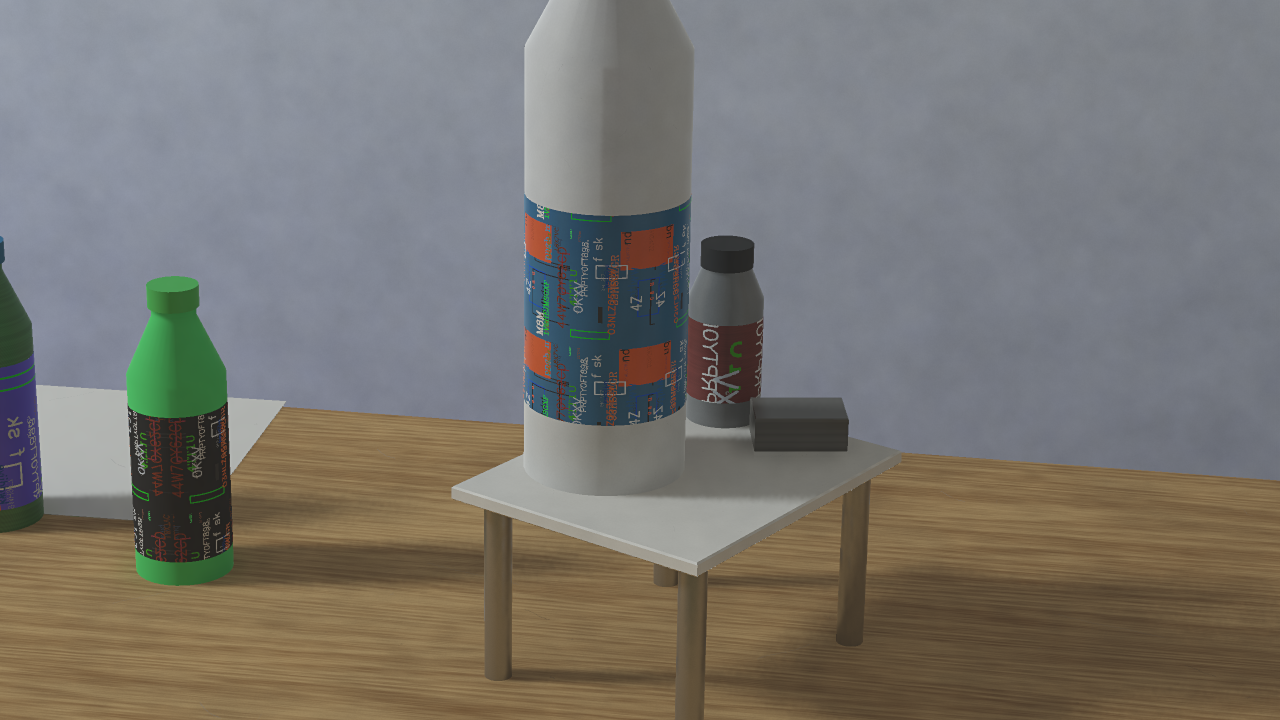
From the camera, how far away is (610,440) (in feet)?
4.56

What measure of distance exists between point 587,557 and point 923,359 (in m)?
0.57

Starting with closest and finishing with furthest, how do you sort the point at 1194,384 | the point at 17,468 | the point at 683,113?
the point at 683,113 < the point at 17,468 < the point at 1194,384

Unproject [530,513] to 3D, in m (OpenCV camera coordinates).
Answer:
(-0.057, 0.080, 1.379)

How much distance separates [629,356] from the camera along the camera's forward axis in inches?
54.12

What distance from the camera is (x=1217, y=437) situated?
2082 millimetres

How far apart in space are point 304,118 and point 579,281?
80.5 cm

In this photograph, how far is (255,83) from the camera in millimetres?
2111

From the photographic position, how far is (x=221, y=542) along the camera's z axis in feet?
5.12

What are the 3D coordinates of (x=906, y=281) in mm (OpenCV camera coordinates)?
(210, -62, 2080)

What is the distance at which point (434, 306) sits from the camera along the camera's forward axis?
7.056 ft

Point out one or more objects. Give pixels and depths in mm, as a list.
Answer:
- block (798,424): 1458 mm

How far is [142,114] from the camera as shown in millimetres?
2135

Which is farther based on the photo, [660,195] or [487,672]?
[487,672]

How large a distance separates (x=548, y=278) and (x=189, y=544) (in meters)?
0.32

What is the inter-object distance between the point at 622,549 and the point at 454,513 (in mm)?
336

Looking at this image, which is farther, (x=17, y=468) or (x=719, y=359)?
(x=17, y=468)

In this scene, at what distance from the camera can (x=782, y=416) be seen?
146.0 cm
